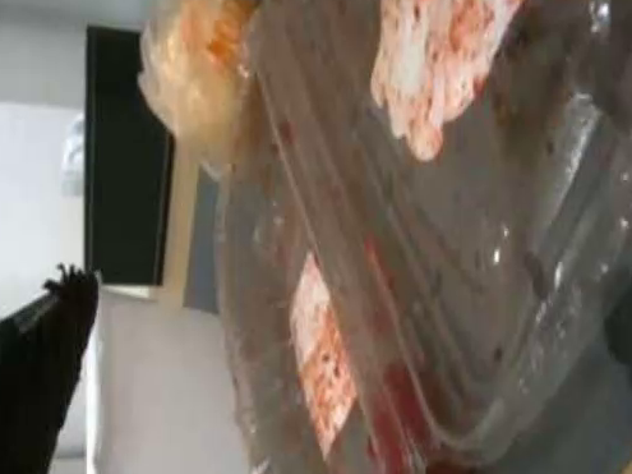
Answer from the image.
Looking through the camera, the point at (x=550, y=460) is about 5.7 in away.
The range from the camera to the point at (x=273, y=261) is 12.7 in.
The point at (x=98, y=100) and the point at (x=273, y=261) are 18.3 in apart.
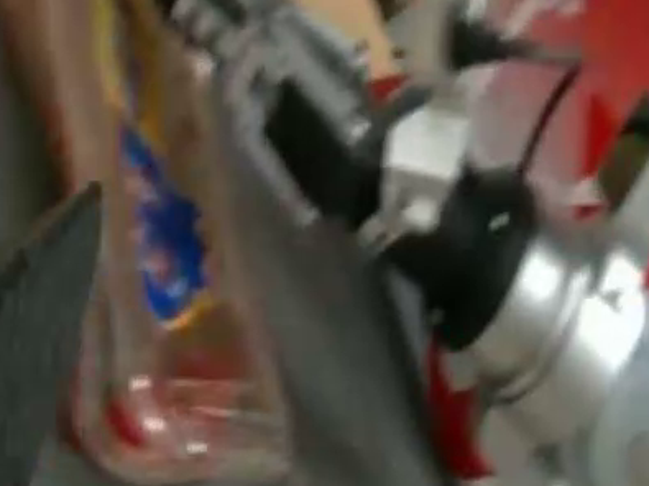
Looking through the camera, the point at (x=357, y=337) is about 19.4 in away.
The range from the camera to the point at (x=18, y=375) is 4.0 in.
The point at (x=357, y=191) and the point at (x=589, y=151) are 6.9 in apart.
